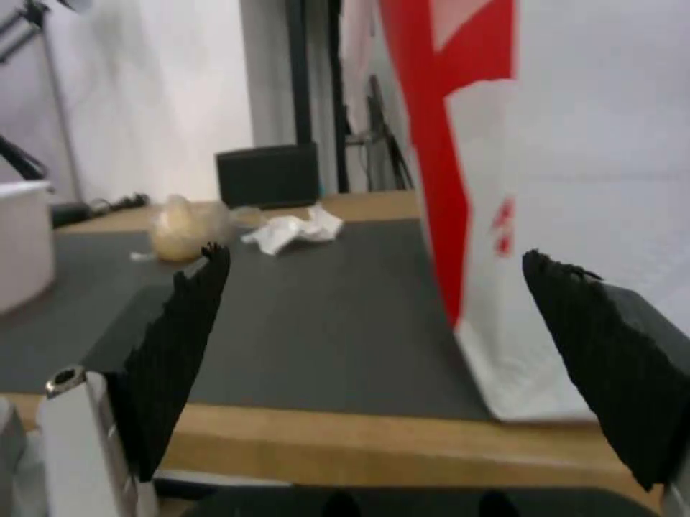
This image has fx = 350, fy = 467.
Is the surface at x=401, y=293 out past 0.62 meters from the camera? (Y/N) N
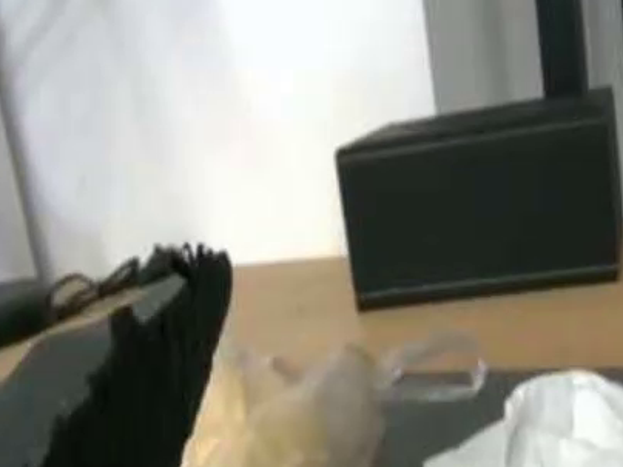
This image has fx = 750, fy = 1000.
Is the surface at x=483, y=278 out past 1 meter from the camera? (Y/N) N
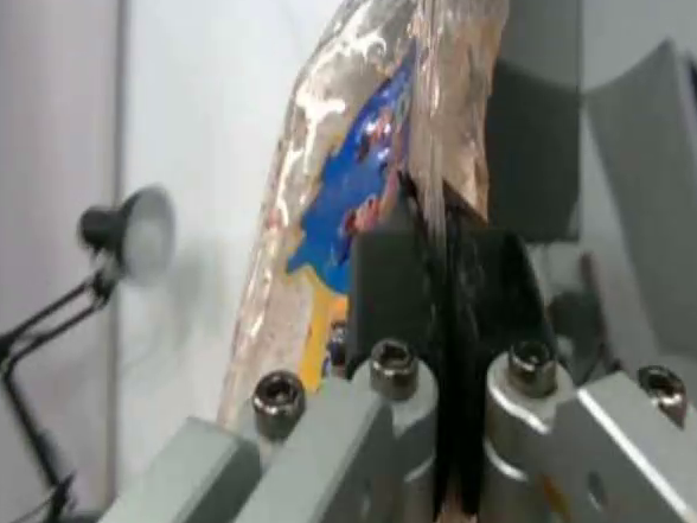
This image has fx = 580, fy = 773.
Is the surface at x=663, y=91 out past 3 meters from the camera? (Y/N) N
